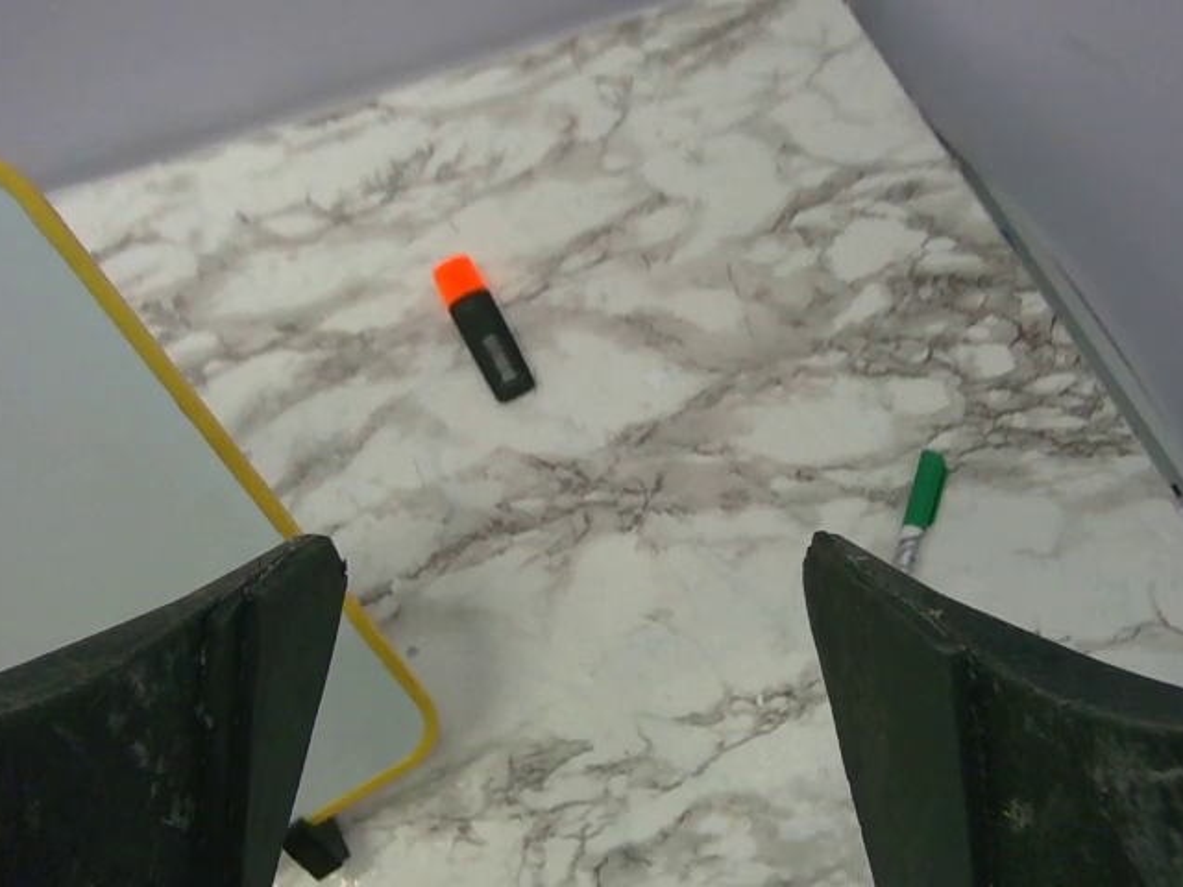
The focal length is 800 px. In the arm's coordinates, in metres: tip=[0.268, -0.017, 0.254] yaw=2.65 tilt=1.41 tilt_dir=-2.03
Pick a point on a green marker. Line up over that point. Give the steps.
Green marker: at (928, 481)
Spot straight below the gripper: (684, 764)
Offset right in the picture ≈ 0.126 m
Offset up in the picture ≈ 0.123 m
Picture right, in the arm's axes = (cos(yaw), sin(yaw)) = (cos(2.65), sin(2.65)) = (-0.882, 0.472)
Picture up, in the arm's axes = (-sin(yaw), cos(yaw)) = (-0.472, -0.882)
Move = offset right × picture right + offset up × picture up = 0.126 × (-0.882, 0.472) + 0.123 × (-0.472, -0.882) = (-0.169, -0.049) m
Goal = tip + move = (0.268, -0.017) + (-0.169, -0.049) = (0.099, -0.066) m
Length of the move = √((-0.169)² + (-0.049)²) = 0.176 m
Already lined up (within 0.02 m)? 0.176 ≥ 0.02, so no
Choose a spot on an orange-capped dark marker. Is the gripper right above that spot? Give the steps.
Orange-capped dark marker: at (459, 281)
Spot straight below the gripper: (684, 764)
Offset right in the picture ≈ -0.118 m
Offset up in the picture ≈ 0.274 m
Picture right, in the arm's axes = (cos(yaw), sin(yaw)) = (cos(2.65), sin(2.65)) = (-0.882, 0.472)
Picture up, in the arm's axes = (-sin(yaw), cos(yaw)) = (-0.472, -0.882)
Move = offset right × picture right + offset up × picture up = -0.118 × (-0.882, 0.472) + 0.274 × (-0.472, -0.882) = (-0.025, -0.297) m
Goal = tip + move = (0.268, -0.017) + (-0.025, -0.297) = (0.243, -0.314) m
Length of the move = √((-0.025)² + (-0.297)²) = 0.298 m
Lined up (within 0.02 m)? 0.298 ≥ 0.02, so no
